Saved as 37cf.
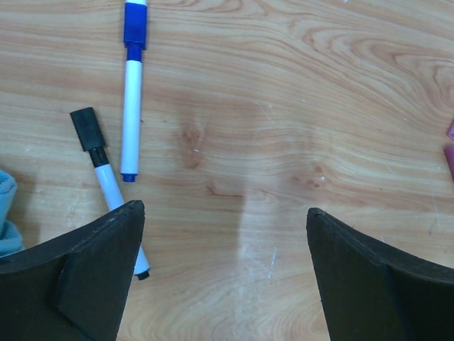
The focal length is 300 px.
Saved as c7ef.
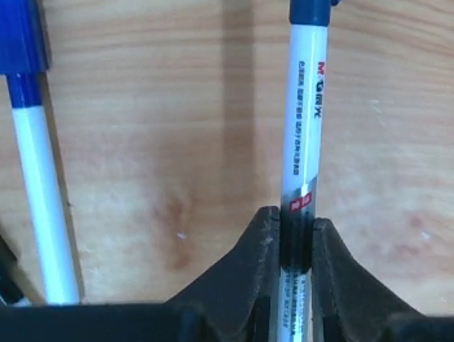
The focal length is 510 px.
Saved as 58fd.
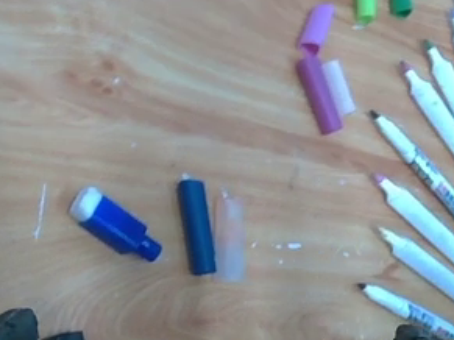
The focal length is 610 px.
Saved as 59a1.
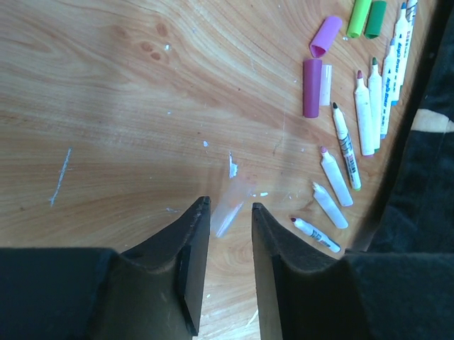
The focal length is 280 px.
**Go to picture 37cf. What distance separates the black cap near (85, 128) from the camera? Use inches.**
It's roughly 6.6 inches from the lens.

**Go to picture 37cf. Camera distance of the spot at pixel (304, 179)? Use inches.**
Looks like 8.3 inches.

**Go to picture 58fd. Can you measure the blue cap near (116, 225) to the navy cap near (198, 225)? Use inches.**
Close to 1.6 inches.

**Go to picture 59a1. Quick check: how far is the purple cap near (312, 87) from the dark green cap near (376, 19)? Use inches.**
4.7 inches or so.

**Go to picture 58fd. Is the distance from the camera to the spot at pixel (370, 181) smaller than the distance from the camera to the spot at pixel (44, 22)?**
No.

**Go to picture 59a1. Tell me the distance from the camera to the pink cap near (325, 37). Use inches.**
The depth is 7.7 inches.

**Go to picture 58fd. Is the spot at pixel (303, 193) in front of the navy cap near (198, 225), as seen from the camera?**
No.

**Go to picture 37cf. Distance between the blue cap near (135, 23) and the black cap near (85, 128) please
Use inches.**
I'd say 2.7 inches.

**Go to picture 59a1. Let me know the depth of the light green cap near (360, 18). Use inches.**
8.9 inches, roughly.

